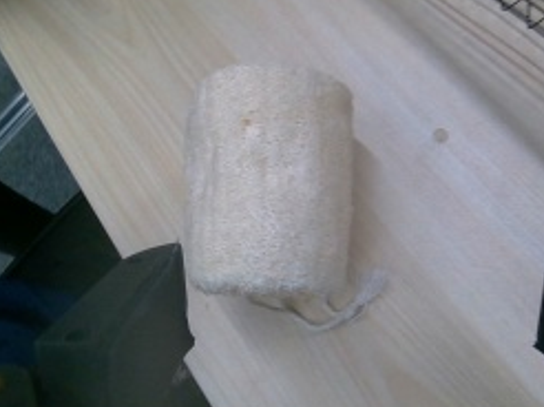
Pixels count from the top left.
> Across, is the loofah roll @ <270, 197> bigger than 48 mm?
yep
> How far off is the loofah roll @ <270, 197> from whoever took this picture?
~158 mm
